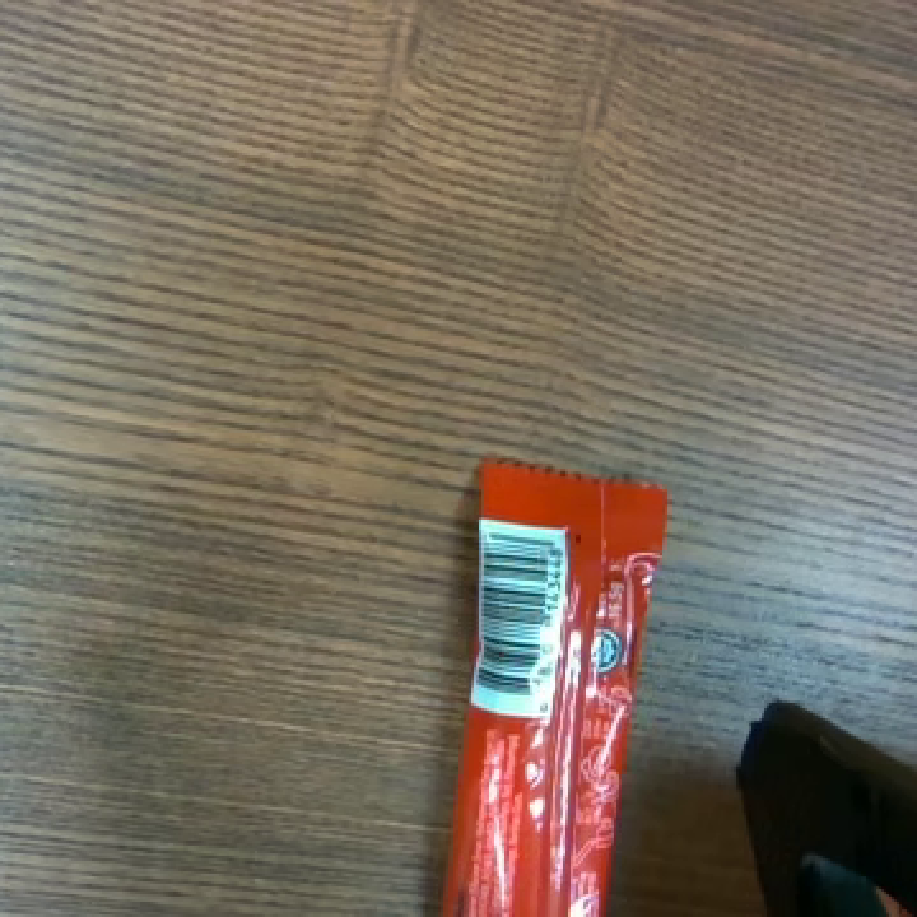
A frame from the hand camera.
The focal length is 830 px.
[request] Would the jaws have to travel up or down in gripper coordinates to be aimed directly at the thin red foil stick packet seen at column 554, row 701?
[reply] Down
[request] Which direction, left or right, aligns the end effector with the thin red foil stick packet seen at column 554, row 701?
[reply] Right
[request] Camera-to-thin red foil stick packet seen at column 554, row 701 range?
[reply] 14.2 cm
